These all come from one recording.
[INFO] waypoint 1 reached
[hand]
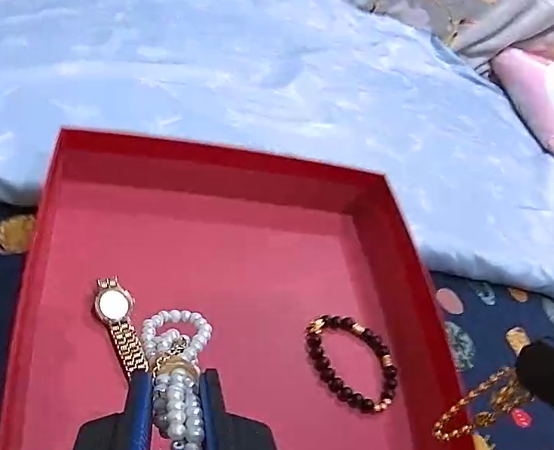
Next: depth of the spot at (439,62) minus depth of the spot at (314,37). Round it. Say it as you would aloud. twenty-two centimetres
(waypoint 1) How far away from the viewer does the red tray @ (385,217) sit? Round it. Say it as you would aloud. thirty-four centimetres
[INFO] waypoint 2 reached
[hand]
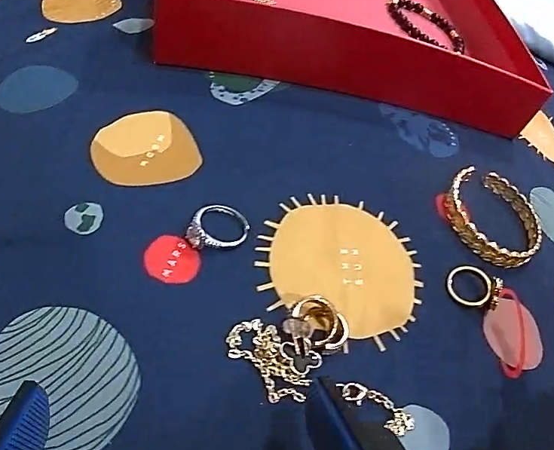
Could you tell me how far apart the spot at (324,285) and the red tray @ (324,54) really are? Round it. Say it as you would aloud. thirteen centimetres
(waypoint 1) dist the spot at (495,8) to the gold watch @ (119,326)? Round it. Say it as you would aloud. one hundred seventeen centimetres
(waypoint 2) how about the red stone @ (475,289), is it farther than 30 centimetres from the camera no
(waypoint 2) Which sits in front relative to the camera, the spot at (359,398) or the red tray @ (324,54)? the spot at (359,398)
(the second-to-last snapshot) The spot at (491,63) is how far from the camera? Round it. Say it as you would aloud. one hundred eight centimetres
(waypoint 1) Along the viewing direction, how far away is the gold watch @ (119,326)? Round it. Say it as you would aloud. twenty-four centimetres
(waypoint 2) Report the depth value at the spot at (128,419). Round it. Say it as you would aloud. twelve centimetres
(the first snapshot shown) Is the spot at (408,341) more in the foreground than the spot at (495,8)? yes
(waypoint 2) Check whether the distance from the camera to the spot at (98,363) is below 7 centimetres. no
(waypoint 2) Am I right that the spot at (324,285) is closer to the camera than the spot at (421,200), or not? yes
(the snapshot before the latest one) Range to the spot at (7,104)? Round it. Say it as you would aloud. thirty-five centimetres
